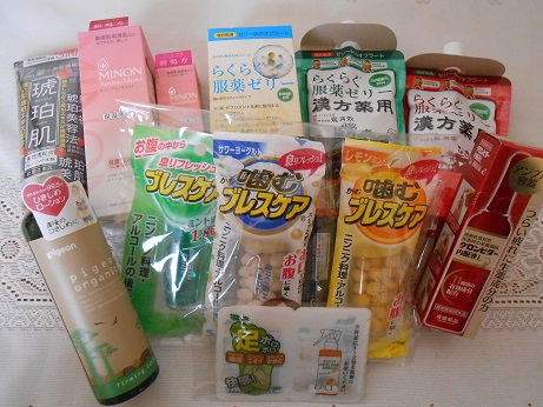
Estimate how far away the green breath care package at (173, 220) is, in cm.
31.0
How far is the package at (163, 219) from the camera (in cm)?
31.0
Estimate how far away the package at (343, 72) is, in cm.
37.0
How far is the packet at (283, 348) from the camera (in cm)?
29.7
